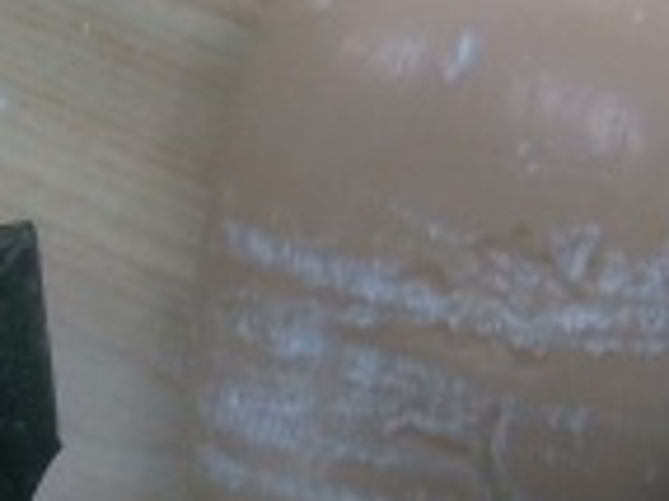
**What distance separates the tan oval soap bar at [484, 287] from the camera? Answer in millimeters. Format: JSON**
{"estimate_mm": 95}

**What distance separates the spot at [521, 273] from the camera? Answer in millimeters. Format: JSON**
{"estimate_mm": 94}

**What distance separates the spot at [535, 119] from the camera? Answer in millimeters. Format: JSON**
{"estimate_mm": 92}

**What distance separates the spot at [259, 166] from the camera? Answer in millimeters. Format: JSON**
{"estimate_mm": 97}

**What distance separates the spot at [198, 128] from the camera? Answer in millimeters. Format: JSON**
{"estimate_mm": 118}

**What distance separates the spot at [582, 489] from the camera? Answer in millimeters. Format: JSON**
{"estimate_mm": 99}

